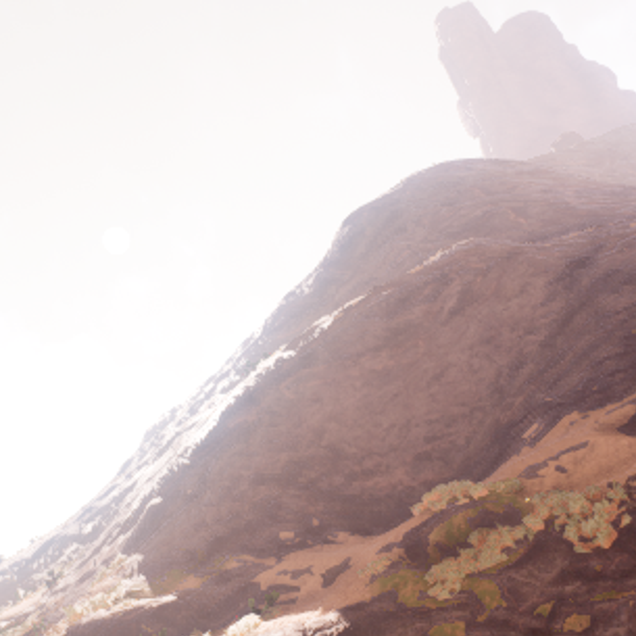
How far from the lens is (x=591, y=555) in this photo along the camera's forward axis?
906 centimetres

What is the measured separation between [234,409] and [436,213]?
18954 millimetres

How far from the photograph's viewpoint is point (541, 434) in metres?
14.7

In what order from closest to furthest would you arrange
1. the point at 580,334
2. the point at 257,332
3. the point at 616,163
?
the point at 580,334, the point at 257,332, the point at 616,163

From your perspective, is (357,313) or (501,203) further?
(501,203)

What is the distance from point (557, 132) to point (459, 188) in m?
52.7

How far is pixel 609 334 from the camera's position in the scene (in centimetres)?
1603

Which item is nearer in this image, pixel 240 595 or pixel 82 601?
pixel 240 595

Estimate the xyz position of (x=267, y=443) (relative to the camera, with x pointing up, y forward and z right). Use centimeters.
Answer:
(-373, 1922, -154)

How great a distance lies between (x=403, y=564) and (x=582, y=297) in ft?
32.0

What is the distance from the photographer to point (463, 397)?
18.2 metres

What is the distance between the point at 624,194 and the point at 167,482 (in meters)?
25.6

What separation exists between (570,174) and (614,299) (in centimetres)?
2770

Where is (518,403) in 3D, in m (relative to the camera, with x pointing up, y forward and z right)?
(-2.17, 16.77, 4.75)

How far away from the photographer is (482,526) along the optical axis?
1113 cm

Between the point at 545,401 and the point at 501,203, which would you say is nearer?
the point at 545,401

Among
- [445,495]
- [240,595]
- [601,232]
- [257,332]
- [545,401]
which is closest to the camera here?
[445,495]

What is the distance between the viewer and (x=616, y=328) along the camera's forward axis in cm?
1606

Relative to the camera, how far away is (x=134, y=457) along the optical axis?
42698mm

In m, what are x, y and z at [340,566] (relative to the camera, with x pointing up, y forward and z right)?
(-4.79, 12.54, 0.39)

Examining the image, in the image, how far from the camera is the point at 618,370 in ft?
48.6

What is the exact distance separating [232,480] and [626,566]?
1171cm

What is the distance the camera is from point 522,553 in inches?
384
